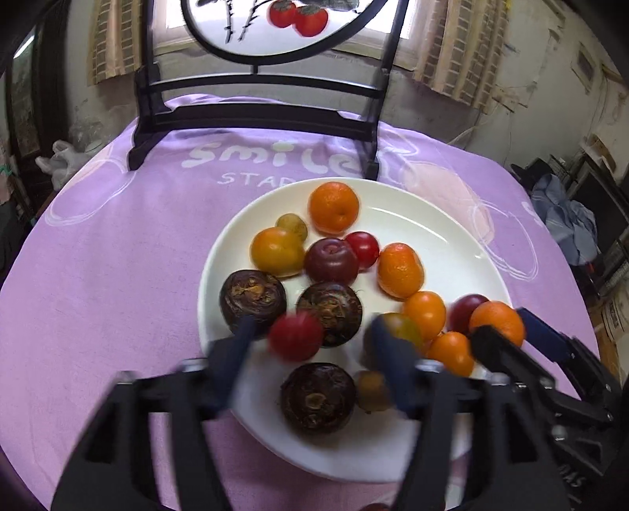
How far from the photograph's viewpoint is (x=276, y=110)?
0.29m

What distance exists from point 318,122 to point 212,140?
156mm

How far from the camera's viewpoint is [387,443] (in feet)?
0.36

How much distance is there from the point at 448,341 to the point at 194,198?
25.6 centimetres

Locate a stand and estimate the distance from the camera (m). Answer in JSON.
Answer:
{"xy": [255, 114], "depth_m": 0.294}

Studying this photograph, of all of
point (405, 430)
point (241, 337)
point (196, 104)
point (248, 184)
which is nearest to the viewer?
point (241, 337)

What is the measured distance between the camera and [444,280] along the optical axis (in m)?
0.20

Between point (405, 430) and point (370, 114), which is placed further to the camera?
point (370, 114)

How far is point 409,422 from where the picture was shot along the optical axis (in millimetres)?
124

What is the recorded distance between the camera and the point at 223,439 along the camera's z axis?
11.0cm

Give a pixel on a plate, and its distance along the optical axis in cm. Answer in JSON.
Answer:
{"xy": [452, 252], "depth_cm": 21.8}

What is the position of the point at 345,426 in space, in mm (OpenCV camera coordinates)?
(21, 102, 121)

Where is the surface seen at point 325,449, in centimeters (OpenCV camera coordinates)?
(0.8, 10.5, 10.3)

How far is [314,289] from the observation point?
0.14 m

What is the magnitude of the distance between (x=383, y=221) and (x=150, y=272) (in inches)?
8.68

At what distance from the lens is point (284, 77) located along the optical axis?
0.819 feet

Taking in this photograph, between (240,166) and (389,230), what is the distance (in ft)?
0.61

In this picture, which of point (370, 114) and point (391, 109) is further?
point (391, 109)

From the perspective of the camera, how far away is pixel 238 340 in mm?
92
